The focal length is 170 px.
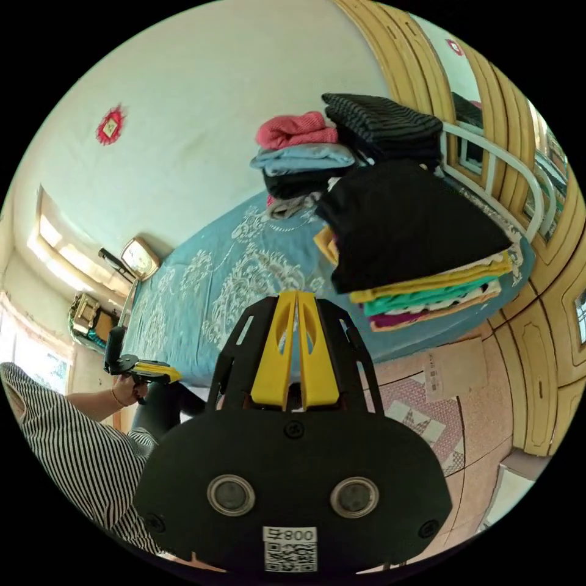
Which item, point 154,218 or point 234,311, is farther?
point 154,218

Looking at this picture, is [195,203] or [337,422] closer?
[337,422]

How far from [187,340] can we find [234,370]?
53.5 centimetres

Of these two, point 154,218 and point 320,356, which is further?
point 154,218

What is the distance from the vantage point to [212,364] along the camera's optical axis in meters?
0.40

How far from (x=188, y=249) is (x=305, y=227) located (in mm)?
718

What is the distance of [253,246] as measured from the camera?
562 mm

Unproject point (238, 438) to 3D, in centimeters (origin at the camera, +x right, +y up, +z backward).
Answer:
(-1.7, -4.3, -4.0)

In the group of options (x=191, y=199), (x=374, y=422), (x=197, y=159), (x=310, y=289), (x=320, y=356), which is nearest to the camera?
(x=374, y=422)

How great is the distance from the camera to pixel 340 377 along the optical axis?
0.214 feet

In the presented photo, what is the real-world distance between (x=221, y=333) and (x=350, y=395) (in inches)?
17.19

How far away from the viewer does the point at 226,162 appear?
0.62 m

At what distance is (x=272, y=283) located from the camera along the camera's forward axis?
0.44 meters

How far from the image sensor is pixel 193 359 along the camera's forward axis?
427 millimetres

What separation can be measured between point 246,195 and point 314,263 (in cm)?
65.7

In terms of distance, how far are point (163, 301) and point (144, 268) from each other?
0.55m

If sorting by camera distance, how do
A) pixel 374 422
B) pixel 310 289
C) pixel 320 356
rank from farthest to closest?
1. pixel 310 289
2. pixel 320 356
3. pixel 374 422

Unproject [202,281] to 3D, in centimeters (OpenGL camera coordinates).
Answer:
(-35.6, 5.9, -60.0)

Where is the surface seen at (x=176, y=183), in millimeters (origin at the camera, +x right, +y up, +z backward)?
(-607, 579, -631)

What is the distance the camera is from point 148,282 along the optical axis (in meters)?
0.95

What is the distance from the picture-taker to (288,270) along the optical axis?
1.444ft

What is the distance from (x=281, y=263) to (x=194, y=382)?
18.29 inches

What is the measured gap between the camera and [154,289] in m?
0.84
